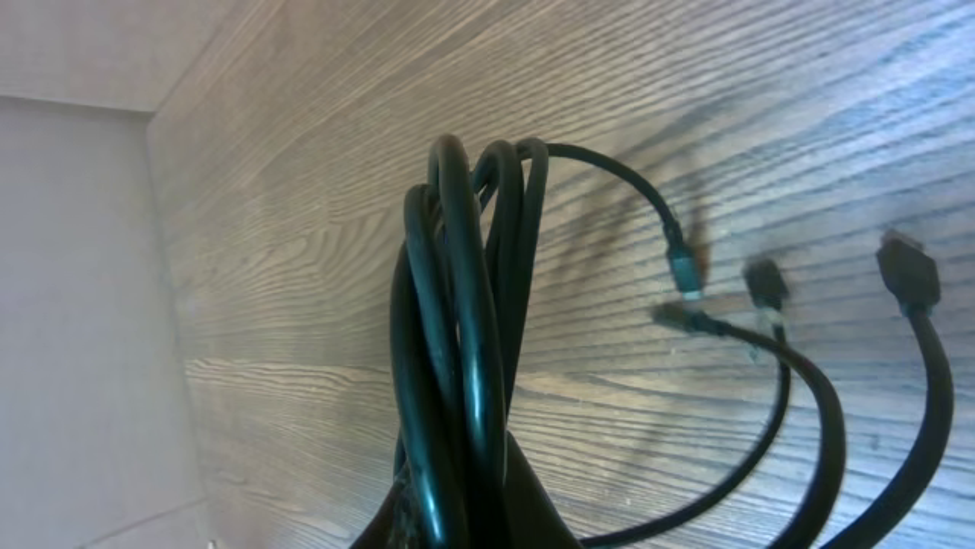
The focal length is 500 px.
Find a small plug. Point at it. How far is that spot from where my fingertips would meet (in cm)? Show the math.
Where the fingertips would meet: at (482, 454), depth ≈ 9.5 cm
Small plug: at (908, 269), depth ≈ 17.1 cm
Forward = object depth − fingertip depth = 17.1 − 9.5 = 7.6 cm
Right of the fingertips ≈ 14.9 cm
Down from the fingertips ≈ -3.6 cm
Total distance = √(forward² + right² + down²) = √(7.6² + 14.9² + (-3.6)²) = 17.1 cm
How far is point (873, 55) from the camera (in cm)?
17.0
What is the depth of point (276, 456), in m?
0.57
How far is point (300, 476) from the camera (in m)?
0.53
